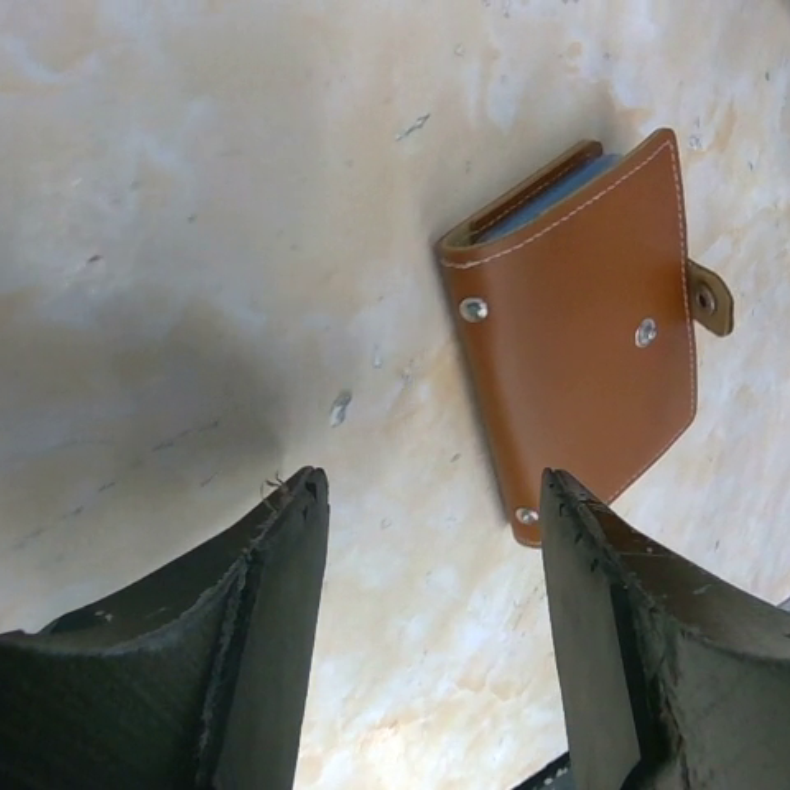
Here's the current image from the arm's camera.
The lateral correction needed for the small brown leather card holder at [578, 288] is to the right.
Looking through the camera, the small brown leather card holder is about 18 centimetres away.
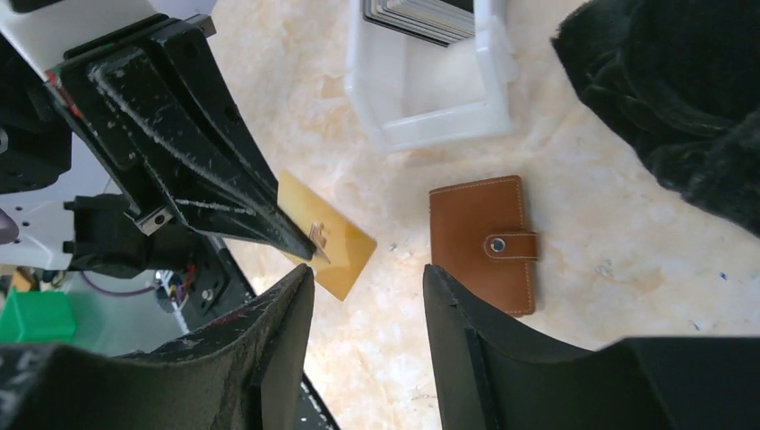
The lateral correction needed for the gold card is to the left.
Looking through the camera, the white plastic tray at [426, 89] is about 36 centimetres away.
